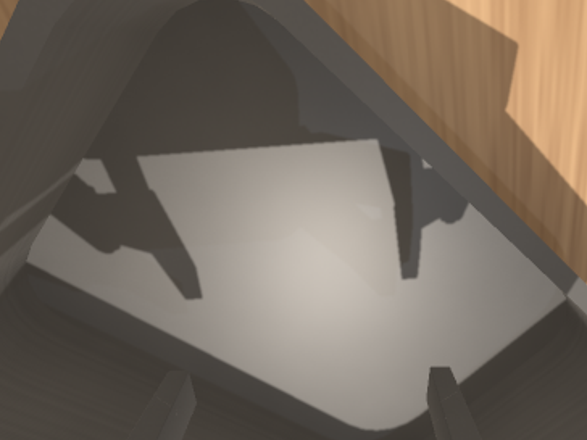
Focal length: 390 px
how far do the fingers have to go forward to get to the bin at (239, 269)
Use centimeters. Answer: 3.5cm.
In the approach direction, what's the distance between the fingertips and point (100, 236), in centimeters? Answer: 3.1cm.
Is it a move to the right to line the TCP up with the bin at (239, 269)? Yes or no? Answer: No.
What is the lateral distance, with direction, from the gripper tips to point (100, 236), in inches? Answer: Left by 2.8in.
